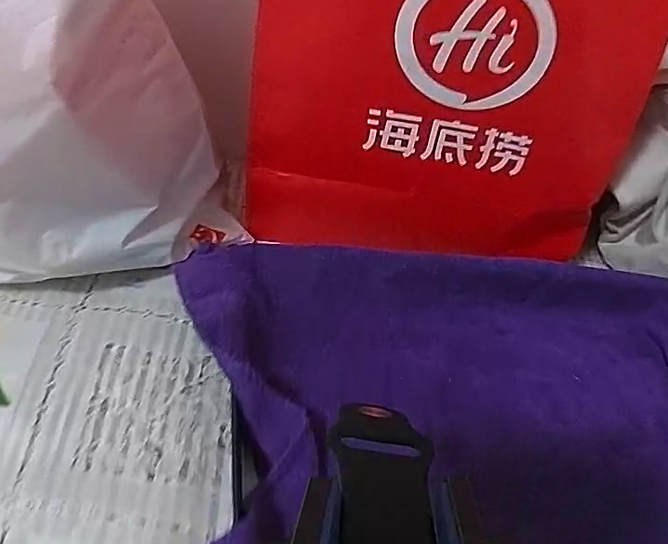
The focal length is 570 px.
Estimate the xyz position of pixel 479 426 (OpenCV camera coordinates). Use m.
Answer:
(0.074, 0.078, 0.279)

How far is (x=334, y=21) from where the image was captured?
0.28 m

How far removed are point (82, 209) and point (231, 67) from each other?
153 mm

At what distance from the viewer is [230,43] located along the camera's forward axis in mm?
369

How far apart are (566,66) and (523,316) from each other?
0.507 feet

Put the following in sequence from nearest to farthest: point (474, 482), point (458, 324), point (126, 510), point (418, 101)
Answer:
point (126, 510) < point (474, 482) < point (418, 101) < point (458, 324)

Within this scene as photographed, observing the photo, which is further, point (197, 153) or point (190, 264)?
point (197, 153)

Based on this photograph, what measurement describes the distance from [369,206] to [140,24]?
0.17 metres

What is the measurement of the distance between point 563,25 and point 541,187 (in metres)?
0.10

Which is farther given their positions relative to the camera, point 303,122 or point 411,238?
point 411,238

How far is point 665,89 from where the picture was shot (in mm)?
334

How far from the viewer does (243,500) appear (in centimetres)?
20.8

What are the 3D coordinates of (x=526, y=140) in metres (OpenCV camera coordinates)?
(0.110, -0.079, 0.315)

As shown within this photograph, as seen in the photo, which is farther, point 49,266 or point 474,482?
point 49,266

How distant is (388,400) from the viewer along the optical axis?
0.928ft

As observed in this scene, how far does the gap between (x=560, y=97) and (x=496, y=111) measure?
3.9 centimetres

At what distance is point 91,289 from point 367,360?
16.6cm

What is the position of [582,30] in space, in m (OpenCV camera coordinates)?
(0.130, -0.135, 0.270)

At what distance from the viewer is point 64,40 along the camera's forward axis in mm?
203

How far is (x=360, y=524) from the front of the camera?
0.11 m

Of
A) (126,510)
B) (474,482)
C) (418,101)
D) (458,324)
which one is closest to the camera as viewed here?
(126,510)

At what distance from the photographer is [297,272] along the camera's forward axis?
30.8 centimetres

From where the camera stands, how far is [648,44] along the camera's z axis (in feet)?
0.89
